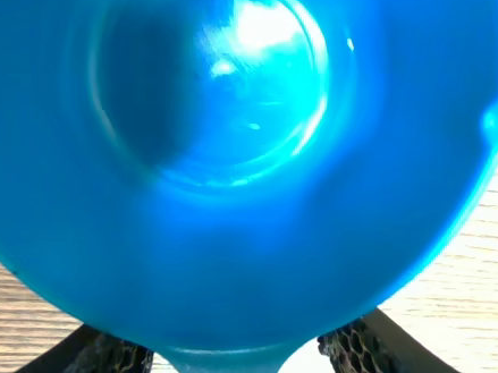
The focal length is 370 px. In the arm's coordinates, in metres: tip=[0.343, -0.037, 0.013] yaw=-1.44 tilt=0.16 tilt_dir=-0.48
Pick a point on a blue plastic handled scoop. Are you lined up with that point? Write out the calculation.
Blue plastic handled scoop: pixel (213, 135)
Going straight down, the gripper lands at: (239, 254)
Gap right in the image ≈ -0.007 m
Gap up in the image ≈ 0.039 m
Image right, in the arm's axes = (cos(yaw), sin(yaw)) = (cos(-1.44), sin(-1.44)) = (0.130, -0.991)
Image up, in the arm's axes = (-sin(yaw), cos(yaw)) = (0.991, 0.130)
Move = gap right * image right + gap up * image up = -0.007 * (0.130, -0.991) + 0.039 * (0.991, 0.130) = (0.038, 0.012) m
Target = tip + move = (0.343, -0.037) + (0.038, 0.012) = (0.381, -0.025) m
Distance to move = sqrt(0.038^2 + 0.012^2) = 0.040 m
Lined up (within 0.02 m)? 0.040 >= 0.02, so no
